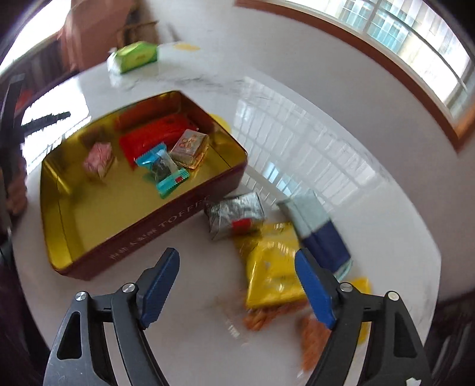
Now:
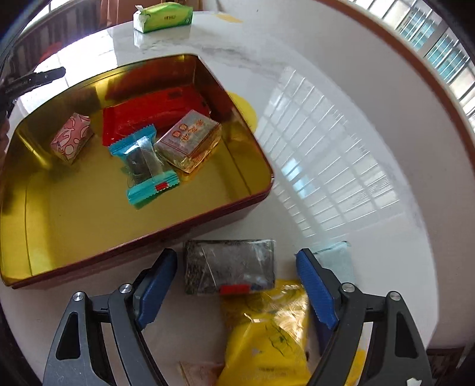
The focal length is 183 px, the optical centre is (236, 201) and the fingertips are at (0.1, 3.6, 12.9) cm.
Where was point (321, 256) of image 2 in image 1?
[295, 202]
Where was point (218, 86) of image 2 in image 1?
[200, 110]
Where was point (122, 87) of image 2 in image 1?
[125, 122]
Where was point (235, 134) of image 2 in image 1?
[218, 139]
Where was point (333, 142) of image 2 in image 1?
[303, 136]
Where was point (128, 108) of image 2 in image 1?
[138, 135]
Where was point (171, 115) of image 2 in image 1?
[172, 135]
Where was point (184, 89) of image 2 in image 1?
[175, 116]
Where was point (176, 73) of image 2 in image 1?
[166, 106]
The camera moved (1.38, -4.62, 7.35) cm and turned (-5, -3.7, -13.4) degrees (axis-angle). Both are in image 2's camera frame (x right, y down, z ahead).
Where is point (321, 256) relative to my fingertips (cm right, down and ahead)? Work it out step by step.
In image 1: (295, 202)
Lens distortion: too large to triangulate
Depth ≈ 13.6 cm
Right of the camera ≈ 7.1 cm
Down from the camera ≈ 4.6 cm
From the fingertips = (right, down, depth) - fingertips = (7.1, 4.6, 13.6) - (0.1, 3.6, 12.9) = (7.0, 1.0, 0.7) cm
If I closed now, would that point be between the fingertips? no
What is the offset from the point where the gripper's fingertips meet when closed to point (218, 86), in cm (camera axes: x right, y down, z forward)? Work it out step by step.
In image 1: (200, 110)
Lens distortion: too large to triangulate
Depth ≈ 13.4 cm
Right of the camera ≈ -1.6 cm
Down from the camera ≈ -9.9 cm
From the fingertips = (right, down, depth) - fingertips = (-1.6, -9.9, 13.4) - (0.1, 3.6, 12.9) = (-1.7, -13.5, 0.5) cm
If I closed now, would that point be between the fingertips? no
